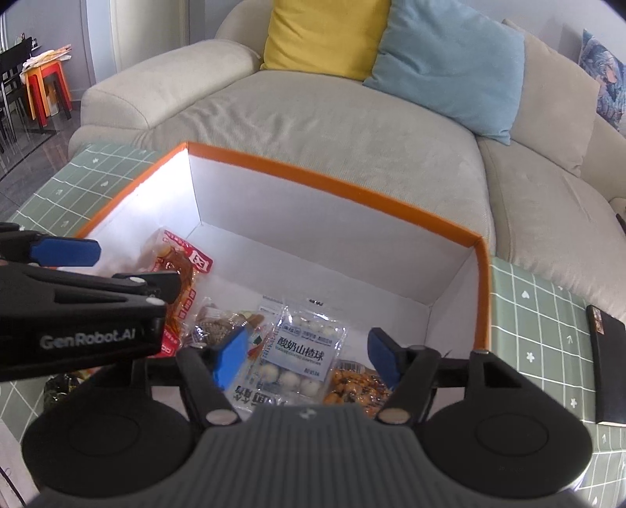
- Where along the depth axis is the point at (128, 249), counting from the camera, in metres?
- 0.236 m
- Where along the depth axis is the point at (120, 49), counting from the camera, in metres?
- 1.388 m
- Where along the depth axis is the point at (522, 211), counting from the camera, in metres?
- 0.455 m
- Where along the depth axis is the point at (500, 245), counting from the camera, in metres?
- 0.426 m
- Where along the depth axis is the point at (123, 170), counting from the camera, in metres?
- 0.411 m
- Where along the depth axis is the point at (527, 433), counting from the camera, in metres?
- 0.041 m
